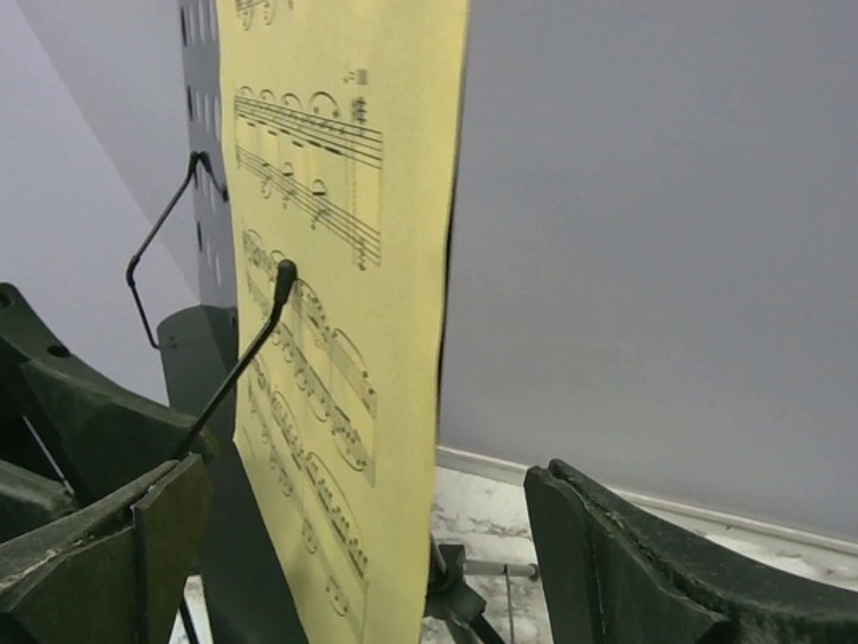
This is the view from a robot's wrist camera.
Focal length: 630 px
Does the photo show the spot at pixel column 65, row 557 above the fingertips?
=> no
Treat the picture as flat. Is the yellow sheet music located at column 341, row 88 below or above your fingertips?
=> above
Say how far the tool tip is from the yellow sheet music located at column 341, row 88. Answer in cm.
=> 8 cm
